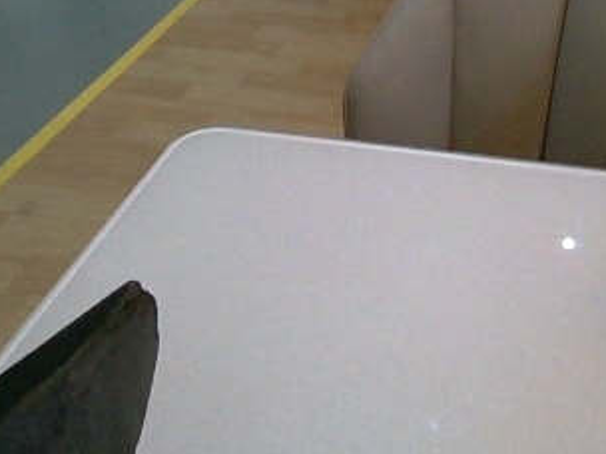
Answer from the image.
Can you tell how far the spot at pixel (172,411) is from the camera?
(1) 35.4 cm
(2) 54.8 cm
2
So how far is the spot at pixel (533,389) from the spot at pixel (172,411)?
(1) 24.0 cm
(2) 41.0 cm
1
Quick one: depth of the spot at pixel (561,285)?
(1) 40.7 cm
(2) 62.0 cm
2
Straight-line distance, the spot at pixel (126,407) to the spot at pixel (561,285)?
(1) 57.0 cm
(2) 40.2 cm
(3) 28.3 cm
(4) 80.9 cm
1
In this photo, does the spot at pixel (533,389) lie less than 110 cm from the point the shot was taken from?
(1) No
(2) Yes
2
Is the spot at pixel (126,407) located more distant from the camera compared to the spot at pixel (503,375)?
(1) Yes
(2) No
2
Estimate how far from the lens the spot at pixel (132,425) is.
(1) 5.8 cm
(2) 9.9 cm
2
